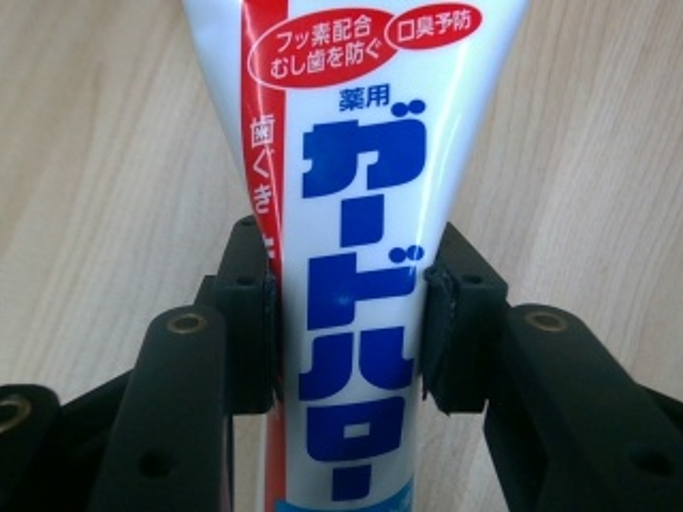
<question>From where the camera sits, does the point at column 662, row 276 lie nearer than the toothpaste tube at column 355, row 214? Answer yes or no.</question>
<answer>no</answer>
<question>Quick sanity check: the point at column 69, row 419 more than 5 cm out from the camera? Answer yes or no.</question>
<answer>yes</answer>
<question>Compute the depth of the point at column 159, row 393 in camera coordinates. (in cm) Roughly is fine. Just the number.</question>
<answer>6</answer>
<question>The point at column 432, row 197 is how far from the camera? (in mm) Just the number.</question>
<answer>83</answer>
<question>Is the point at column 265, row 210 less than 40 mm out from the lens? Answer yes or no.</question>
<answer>no</answer>
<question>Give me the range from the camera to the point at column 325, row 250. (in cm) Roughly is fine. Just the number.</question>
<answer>8</answer>
